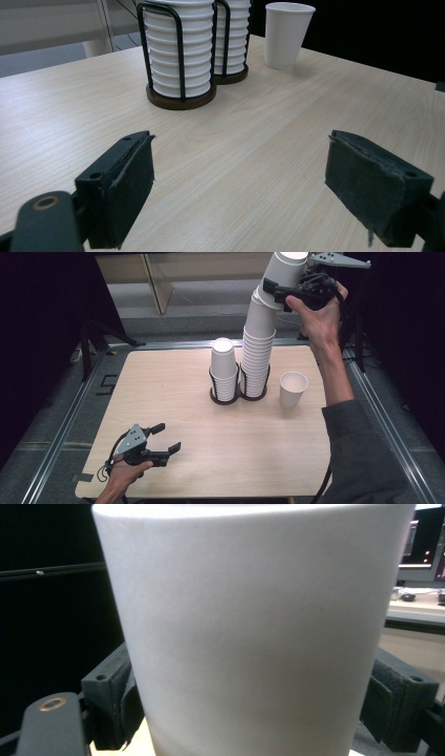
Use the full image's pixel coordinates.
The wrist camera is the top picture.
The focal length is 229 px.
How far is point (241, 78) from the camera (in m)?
0.370
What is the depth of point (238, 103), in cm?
32.1
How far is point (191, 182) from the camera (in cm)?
21.0
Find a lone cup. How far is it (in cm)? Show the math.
Pixel: (286, 33)
Edge pixels: (266, 35), (305, 36)
Size in pixels = sqrt((305 - 266)^2 + (36 - 35)^2) = 39 px
Physical size ≈ 6.6 cm
Depth = focal length * physical size / size in pixels = 229 * 6.6 / 39 = 38.8 cm
